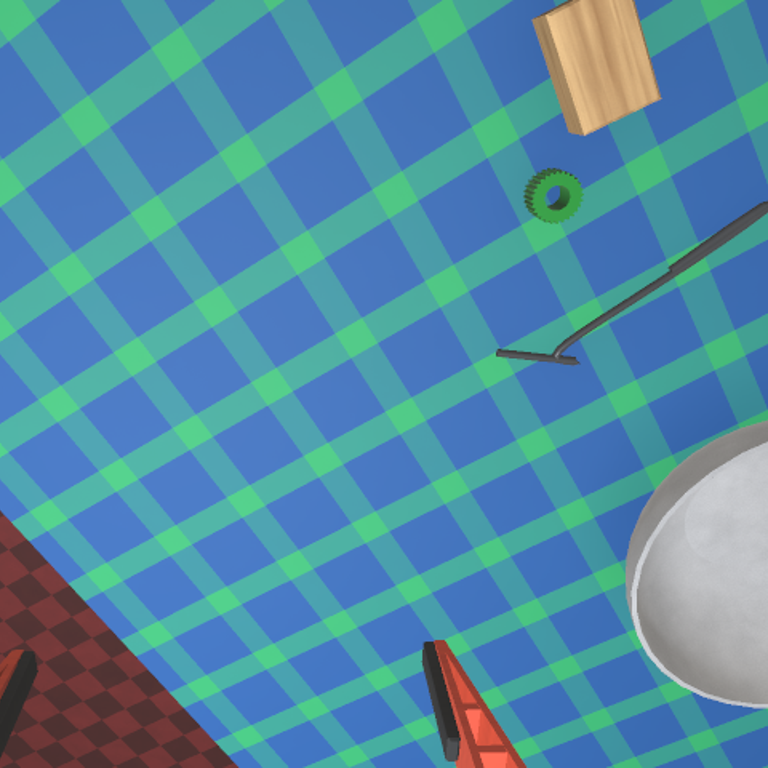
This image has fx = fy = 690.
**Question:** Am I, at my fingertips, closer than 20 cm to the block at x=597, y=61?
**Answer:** no

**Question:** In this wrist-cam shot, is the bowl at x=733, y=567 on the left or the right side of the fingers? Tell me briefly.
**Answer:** Right, judging by the image.

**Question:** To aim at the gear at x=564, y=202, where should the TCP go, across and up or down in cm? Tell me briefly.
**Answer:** About 15.8 cm to the right and 6.2 cm up.

